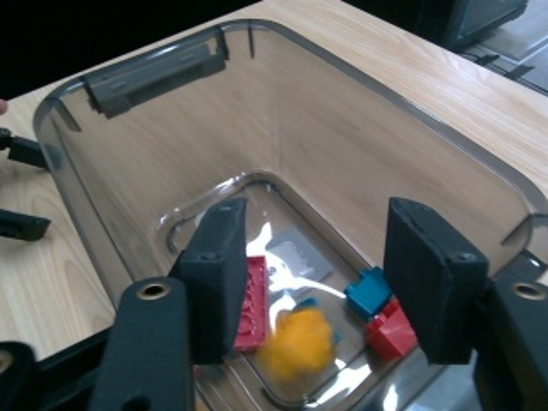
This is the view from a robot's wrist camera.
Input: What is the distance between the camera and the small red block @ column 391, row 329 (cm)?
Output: About 21.3 centimeters.
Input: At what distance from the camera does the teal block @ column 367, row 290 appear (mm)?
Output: About 246 millimeters.
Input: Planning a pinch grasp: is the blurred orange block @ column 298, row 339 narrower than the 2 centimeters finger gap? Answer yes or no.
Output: No.
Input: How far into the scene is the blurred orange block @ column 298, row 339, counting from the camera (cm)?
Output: About 22.8 centimeters.
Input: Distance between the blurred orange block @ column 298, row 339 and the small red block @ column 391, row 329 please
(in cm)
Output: About 5.6 centimeters.
